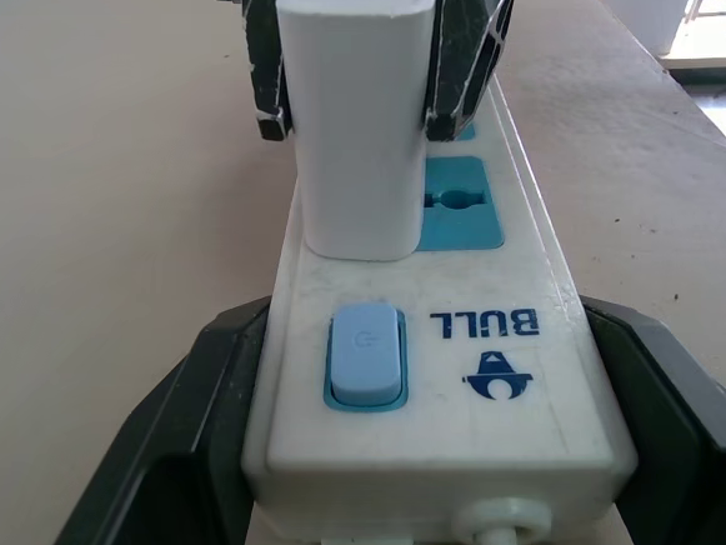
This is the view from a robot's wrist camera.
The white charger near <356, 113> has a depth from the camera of 7 cm.
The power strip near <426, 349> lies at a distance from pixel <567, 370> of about 2 cm.
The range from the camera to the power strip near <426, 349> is 8 cm.
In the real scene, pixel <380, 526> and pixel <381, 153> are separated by 6 cm, point to point.
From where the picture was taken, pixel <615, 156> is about 17 cm away.
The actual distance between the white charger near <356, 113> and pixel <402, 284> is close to 3 cm.
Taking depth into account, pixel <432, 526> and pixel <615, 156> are 15 cm apart.
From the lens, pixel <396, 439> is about 7 cm away.
